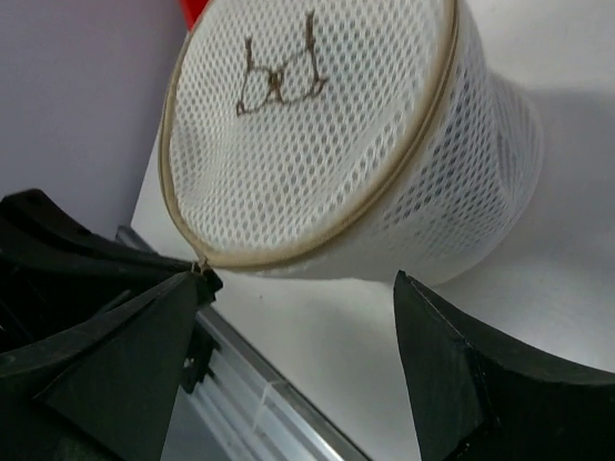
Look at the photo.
1. Along the viewing direction, how far away is the point at (454, 290)?
27.9 cm
2. Along the viewing direction, how far away is the point at (318, 81)?
17.2 cm
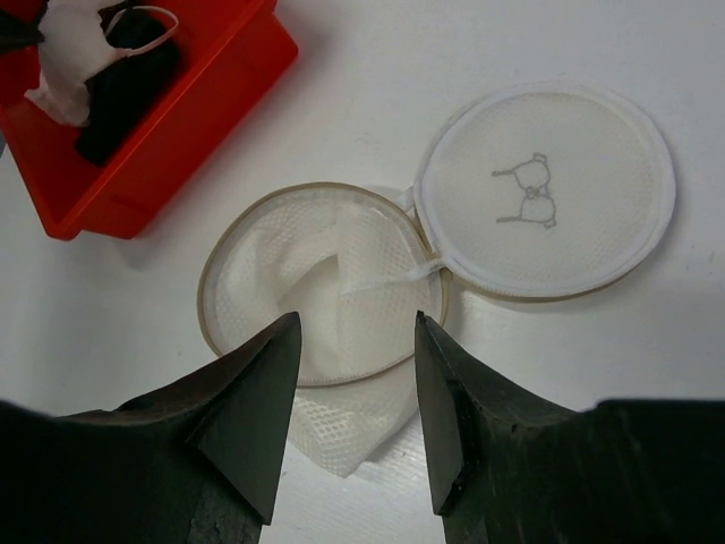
3. Along the viewing direction, how far away is the point at (241, 449)?
8.6 cm
4. Along the viewing direction, how far away is the point at (593, 265)?
28.4 cm
